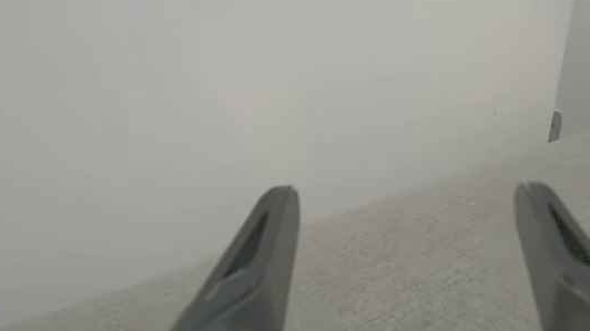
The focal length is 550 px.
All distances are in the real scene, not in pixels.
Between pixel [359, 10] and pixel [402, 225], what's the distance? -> 21.7 centimetres
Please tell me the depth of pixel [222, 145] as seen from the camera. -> 43.8 centimetres
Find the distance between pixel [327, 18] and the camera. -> 43.2 centimetres
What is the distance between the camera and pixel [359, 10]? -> 44.2 centimetres
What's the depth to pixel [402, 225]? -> 29.7 centimetres
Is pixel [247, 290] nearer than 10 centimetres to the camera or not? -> yes
